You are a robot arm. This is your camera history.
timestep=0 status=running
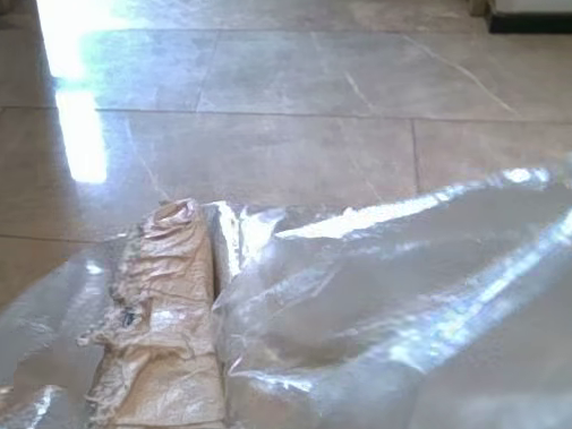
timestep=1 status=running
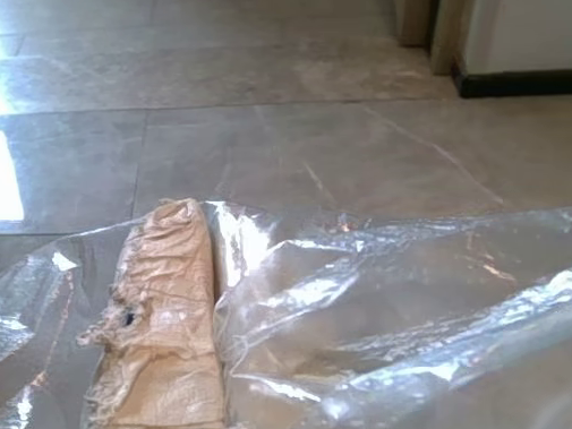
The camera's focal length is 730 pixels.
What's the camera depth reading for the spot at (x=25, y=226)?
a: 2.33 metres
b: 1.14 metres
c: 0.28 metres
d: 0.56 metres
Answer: b
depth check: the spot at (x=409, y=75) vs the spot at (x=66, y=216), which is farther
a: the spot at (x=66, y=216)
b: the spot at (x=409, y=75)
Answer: b
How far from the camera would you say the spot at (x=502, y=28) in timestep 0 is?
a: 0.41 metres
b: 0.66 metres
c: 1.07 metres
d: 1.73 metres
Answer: d
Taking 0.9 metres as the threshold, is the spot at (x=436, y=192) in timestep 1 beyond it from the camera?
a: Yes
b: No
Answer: a
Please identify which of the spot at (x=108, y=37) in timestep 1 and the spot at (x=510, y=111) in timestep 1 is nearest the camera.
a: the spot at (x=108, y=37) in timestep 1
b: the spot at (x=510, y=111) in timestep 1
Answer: b
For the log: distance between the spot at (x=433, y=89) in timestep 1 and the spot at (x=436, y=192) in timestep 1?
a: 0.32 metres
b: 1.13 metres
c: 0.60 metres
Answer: a
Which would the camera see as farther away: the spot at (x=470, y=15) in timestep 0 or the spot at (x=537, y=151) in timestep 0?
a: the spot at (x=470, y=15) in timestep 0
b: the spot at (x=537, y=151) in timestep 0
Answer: a
